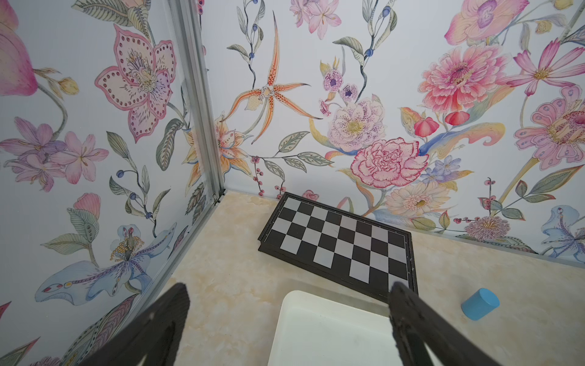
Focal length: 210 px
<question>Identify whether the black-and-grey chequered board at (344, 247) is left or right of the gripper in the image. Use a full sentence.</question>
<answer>In the photo, the black-and-grey chequered board is found to the right of the gripper.</answer>
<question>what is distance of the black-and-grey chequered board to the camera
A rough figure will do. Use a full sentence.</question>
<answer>The photo places the black-and-grey chequered board at a depth of 43 centimeters.</answer>
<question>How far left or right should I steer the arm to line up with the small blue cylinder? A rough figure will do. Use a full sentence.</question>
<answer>Centering the tool tip on the small blue cylinder calls for a sideways translation of 33 centimeters to the right.</answer>
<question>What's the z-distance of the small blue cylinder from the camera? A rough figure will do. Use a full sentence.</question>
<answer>From the lens, the small blue cylinder is about 35 centimeters away.</answer>
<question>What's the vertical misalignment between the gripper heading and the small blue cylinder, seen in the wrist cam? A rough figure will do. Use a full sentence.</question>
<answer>Seen from the wrist camera, the small blue cylinder sits off the gripper axis vertically, at 25 centimeters down.</answer>
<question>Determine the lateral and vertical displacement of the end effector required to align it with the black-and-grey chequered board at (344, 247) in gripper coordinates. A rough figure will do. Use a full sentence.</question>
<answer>In the tool frame, pointing the fingers straight at the black-and-grey chequered board at (344, 247) calls for a shift of 12 centimeters to the right and 23 centimeters down.</answer>
